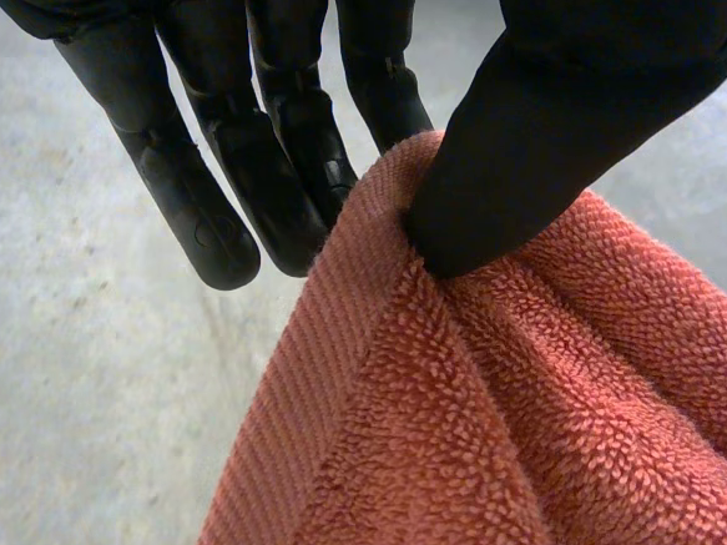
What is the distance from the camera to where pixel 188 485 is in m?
0.602

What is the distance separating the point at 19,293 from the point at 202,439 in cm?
31.4

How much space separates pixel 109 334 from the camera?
25.51 inches

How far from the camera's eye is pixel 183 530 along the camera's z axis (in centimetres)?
57.8

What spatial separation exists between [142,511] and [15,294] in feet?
1.086

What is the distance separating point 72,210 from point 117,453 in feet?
1.183

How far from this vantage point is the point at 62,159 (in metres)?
0.747

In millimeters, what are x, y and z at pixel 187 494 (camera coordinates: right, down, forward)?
(-219, 276, 597)

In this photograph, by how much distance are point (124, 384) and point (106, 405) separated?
0.105 feet

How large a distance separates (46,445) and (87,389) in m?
0.076

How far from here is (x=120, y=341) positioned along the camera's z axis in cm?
64.9

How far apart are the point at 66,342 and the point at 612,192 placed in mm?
854

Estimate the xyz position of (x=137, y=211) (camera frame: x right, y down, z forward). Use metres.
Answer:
(-0.345, -0.094, 0.743)

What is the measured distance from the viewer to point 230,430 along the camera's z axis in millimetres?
635

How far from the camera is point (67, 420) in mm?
589

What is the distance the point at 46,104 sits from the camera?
0.784 m

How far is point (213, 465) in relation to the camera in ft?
2.023

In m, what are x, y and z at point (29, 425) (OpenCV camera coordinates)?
(-0.402, 0.185, 0.574)
